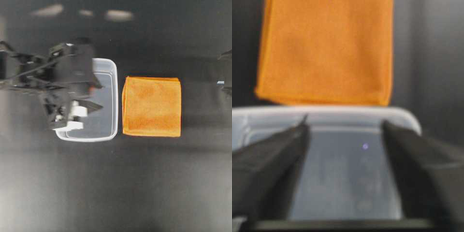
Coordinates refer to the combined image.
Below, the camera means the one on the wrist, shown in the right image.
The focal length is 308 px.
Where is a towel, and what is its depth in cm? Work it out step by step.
Pixel: (326, 51)
Endpoints: (259, 51), (392, 53)
Apparent size = sqrt((392 - 259)^2 + (53 - 51)^2) = 133 px
Real size ≈ 16.0 cm
Depth = focal length * real size / apparent size = 308 * 16.0 / 133 = 37.1 cm
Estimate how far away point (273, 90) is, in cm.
35.6
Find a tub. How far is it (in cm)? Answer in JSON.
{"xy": [314, 116], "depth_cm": 32.1}
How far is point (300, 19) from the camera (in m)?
0.369
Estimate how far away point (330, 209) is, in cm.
34.3
